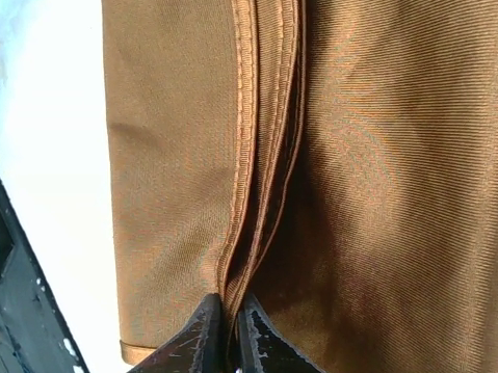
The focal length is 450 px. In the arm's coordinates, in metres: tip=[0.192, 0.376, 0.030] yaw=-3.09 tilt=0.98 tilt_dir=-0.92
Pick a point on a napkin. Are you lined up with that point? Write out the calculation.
Napkin: at (425, 186)
Spot straight below the gripper: (252, 296)
Offset right in the image ≈ 0.059 m
Offset up in the image ≈ 0.039 m
Image right, in the arm's axes = (cos(yaw), sin(yaw)) = (cos(-3.09), sin(-3.09)) = (-0.999, -0.052)
Image up, in the arm's axes = (-sin(yaw), cos(yaw)) = (0.052, -0.999)
Move = offset right × image right + offset up × image up = 0.059 × (-0.999, -0.052) + 0.039 × (0.052, -0.999) = (-0.057, -0.042) m
New position = tip + move = (0.192, 0.376) + (-0.057, -0.042) = (0.135, 0.334) m
Distance to move = √((-0.057)² + (-0.042)²) = 0.071 m
Lined up (within 0.02 m)? 0.071 ≥ 0.02, so no
